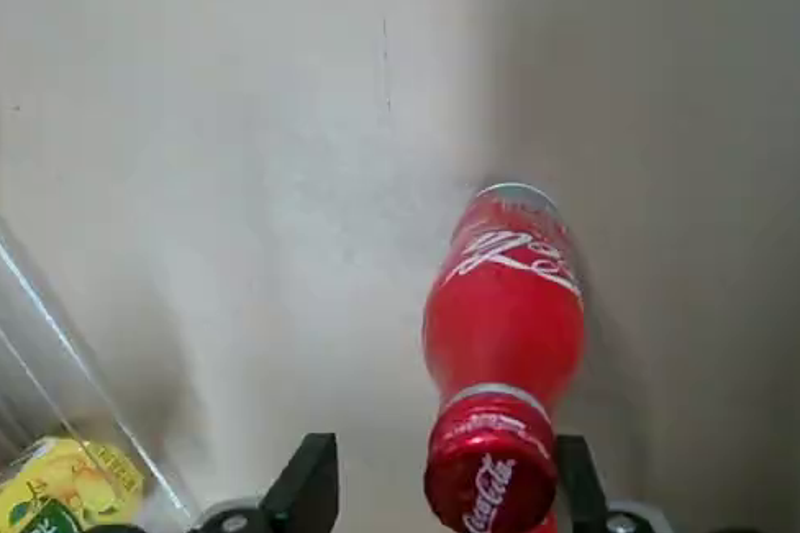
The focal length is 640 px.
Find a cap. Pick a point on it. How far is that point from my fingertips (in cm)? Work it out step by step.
Where the fingertips would meet: at (447, 464), depth ~ 15.6 cm
Cap: at (490, 478), depth ~ 13.1 cm
Forward = object depth - fingertip depth = 13.1 - 15.6 = -2.5 cm
Right of the fingertips ~ 1.0 cm
Down from the fingertips ~ -0.5 cm
Total distance = sqrt(forward**2 + right**2 + down**2) = sqrt((-2.5)**2 + 1.0**2 + (-0.5)**2) = 2.7 cm
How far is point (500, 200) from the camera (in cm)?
27.4
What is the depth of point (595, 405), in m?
0.331
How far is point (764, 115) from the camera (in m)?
0.279
